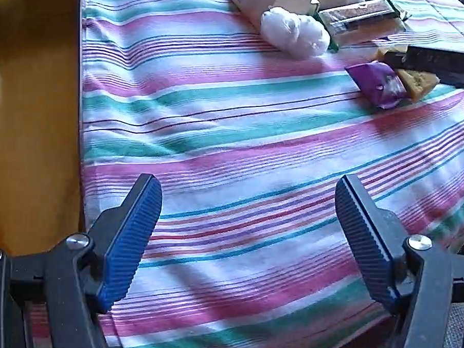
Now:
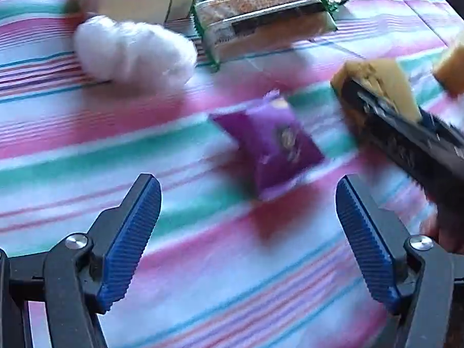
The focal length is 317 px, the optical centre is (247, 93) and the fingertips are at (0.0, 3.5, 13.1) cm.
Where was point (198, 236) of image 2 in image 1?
[345, 128]
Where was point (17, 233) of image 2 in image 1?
[238, 118]
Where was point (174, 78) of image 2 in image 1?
[318, 49]
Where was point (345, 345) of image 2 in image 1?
[436, 207]
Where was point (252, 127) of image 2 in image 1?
[370, 72]
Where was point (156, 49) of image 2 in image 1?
[311, 30]
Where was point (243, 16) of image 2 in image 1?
[350, 19]
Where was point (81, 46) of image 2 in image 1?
[267, 24]
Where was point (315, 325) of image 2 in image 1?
[417, 186]
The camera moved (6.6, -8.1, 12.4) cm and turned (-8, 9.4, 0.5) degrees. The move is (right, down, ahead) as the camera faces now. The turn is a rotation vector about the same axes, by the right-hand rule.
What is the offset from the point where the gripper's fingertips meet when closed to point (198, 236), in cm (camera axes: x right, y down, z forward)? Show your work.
In image 1: (345, 128)
Lens distortion: significant, but it mostly cancels in the depth
With the camera's turn undone = (345, 128) rotated by (8, -9.4, -0.5) degrees = (290, 82)
Disparity in y = 82 - 236 = -154 px
Pixels from centre = 82 - 93 = -11 px
Depth = (focal length * move down - pixels from centre * move ahead) / disparity = (317 * (-8.1) - (-11) * 12.4) / (-154) = (-2567.7 - (-136.4)) / (-154) = -2431.3 / (-154) = 15.8 cm
Right of the camera: about -2.6 cm
Down from the camera: about 7.8 cm
From the fingertips = (right, down, depth) - fingertips = (-2.6, 7.8, 15.8) - (0.0, 3.5, 13.1) = (-2.6, 4.3, 2.7) cm
Is that point where the fingertips would close? no
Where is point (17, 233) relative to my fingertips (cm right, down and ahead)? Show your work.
In image 1: (238, 118)
Lens distortion: too large to triangulate
Depth: about 11.3 cm
Right of the camera: about -11.3 cm
Down from the camera: about 6.9 cm
From the fingertips = (right, down, depth) - fingertips = (-11.3, 6.9, 11.3) - (0.0, 3.5, 13.1) = (-11.3, 3.4, -1.8) cm
Is that point where the fingertips would close? no
